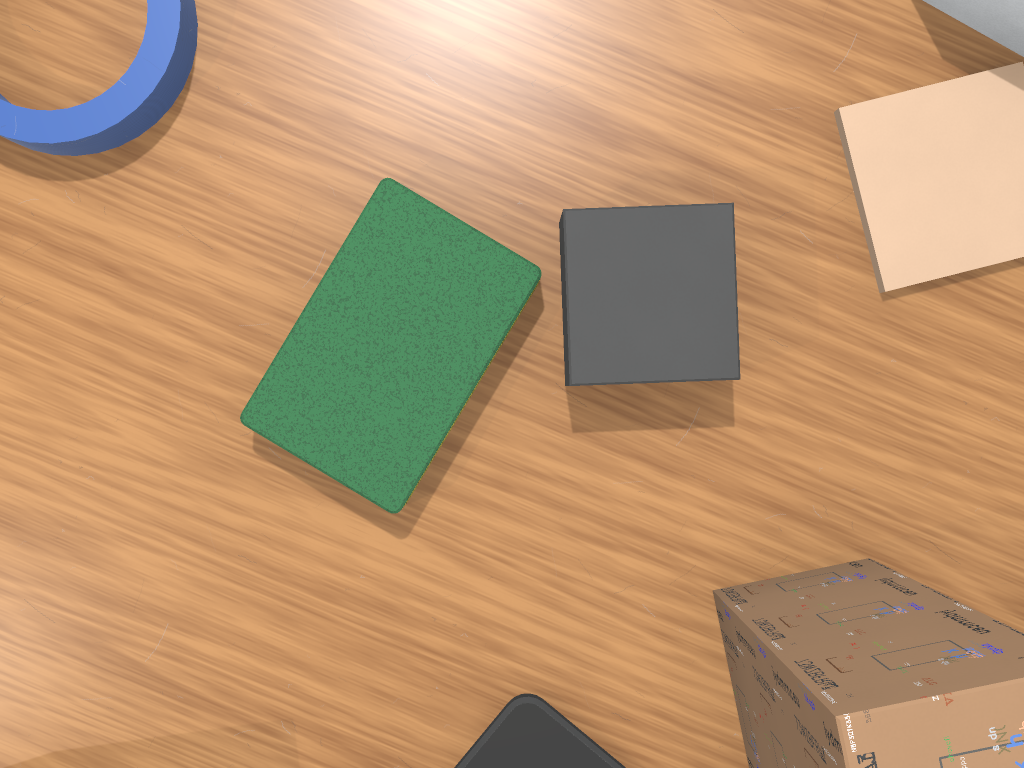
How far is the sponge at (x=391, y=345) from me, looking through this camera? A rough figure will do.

43 cm.

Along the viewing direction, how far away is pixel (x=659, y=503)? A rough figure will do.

46 cm.

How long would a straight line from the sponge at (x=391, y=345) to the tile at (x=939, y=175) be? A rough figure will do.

22 cm.

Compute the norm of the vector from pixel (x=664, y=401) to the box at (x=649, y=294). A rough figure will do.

6 cm.

